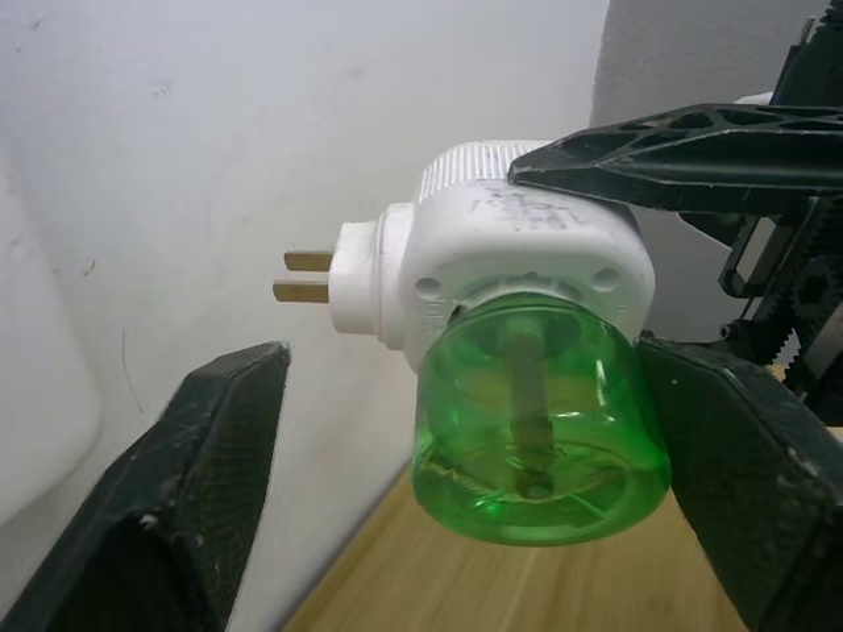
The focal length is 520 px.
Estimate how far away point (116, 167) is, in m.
0.153
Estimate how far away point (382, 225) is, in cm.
10.3
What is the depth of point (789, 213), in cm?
9.8
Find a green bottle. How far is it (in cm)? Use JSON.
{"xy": [540, 450], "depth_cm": 7.9}
